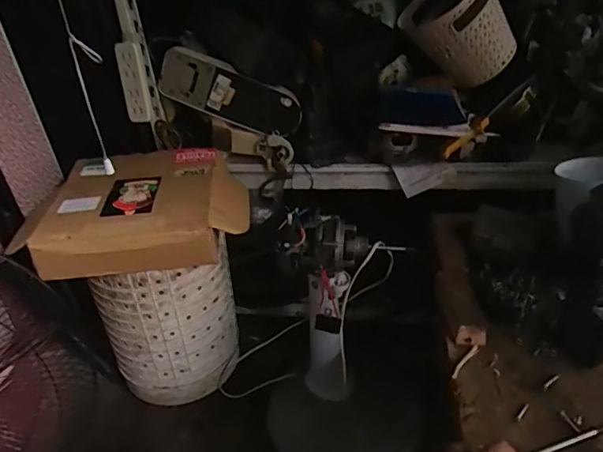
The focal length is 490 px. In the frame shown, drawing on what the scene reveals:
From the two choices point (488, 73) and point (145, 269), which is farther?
point (145, 269)

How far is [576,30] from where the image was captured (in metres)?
0.852

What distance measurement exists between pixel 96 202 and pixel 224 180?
20.8 centimetres

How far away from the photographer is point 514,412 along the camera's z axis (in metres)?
0.561

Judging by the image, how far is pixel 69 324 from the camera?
1016 millimetres

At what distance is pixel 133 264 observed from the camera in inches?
29.57

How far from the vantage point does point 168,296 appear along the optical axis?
0.820 metres

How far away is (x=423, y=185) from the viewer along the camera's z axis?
35.24 inches

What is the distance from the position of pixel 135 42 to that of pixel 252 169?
12.23 inches

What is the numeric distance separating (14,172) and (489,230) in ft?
2.701

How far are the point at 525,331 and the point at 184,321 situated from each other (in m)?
0.549

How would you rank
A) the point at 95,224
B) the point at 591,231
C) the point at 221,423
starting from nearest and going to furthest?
the point at 591,231
the point at 95,224
the point at 221,423

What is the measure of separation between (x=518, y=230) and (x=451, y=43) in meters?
0.303

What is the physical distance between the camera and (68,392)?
1.046 metres

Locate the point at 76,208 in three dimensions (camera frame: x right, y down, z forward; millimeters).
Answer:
(-353, -28, 769)

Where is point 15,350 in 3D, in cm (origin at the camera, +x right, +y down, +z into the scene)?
(-58.1, 25.2, 99.3)

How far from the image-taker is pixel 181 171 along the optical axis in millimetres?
878

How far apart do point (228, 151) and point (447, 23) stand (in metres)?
0.495

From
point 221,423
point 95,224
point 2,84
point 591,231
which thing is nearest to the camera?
point 591,231

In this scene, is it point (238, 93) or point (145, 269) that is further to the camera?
point (238, 93)

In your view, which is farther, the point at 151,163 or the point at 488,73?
the point at 151,163

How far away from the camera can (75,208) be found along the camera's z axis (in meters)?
0.770

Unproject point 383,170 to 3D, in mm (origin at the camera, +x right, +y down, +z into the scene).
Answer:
(157, -106, 928)
